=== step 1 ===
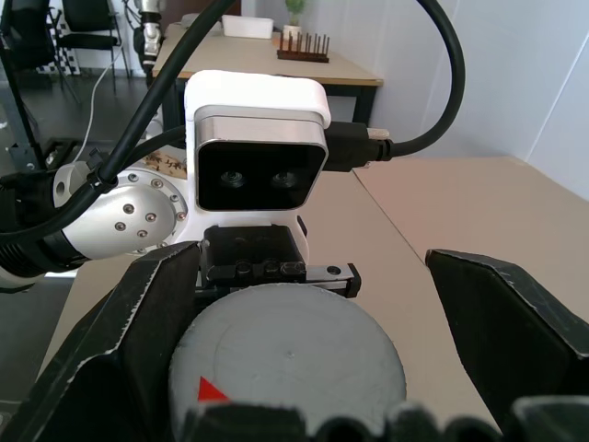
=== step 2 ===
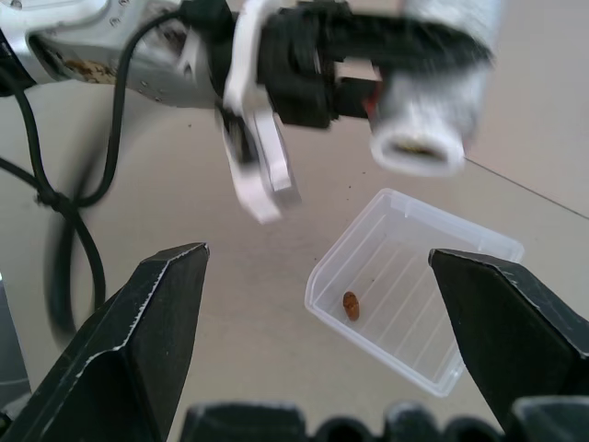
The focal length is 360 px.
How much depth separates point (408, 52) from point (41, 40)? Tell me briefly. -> By about 2.0 in.
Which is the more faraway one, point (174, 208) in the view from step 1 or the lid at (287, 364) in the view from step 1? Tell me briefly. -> Probably point (174, 208) in the view from step 1.
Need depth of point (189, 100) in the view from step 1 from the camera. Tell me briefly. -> About 4.3 in.
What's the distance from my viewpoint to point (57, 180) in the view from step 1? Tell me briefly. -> Estimated at 7.9 in.
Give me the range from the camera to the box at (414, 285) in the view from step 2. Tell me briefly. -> Looks like 10.8 in.
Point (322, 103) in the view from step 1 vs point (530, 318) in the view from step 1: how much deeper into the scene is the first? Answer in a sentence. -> That's about 2.1 in.
